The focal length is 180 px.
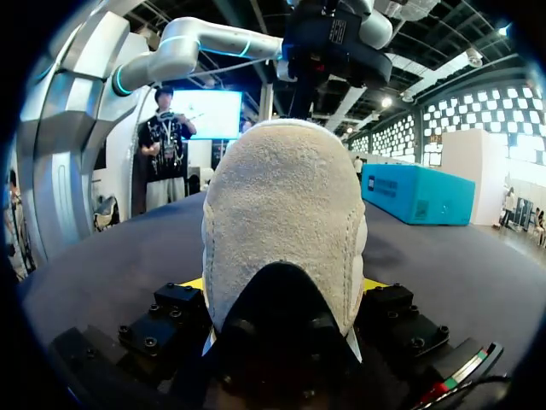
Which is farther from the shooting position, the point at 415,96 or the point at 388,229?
the point at 415,96

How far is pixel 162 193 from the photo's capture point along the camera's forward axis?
4.802 ft

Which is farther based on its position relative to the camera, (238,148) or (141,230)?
(141,230)

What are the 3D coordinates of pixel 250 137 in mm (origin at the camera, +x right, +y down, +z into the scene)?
(-13, -28, 64)

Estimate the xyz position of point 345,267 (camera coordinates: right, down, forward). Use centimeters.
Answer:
(2.3, 2.2, 6.3)

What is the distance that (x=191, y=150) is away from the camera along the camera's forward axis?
122.84 inches

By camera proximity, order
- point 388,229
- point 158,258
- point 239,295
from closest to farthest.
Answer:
point 239,295
point 158,258
point 388,229

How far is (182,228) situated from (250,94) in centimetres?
589.4

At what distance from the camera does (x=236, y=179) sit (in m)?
0.064

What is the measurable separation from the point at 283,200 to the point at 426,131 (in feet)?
23.296

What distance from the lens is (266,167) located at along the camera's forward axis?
2.44 inches

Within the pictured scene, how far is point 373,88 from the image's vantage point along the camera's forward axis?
0.490 ft

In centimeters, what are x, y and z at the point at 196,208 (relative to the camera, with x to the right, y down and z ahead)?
(-21.8, -0.3, 40.7)

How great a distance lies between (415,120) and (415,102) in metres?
0.672

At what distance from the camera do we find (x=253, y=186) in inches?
2.46

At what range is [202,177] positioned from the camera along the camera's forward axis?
367.6 centimetres

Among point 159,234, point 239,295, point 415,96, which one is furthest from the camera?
point 415,96

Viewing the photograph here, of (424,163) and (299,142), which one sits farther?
(424,163)

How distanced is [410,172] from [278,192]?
0.422 m

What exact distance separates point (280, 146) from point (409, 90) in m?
6.567

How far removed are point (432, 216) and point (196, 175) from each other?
3.665m

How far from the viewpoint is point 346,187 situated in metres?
0.065

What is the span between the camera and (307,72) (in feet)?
0.498
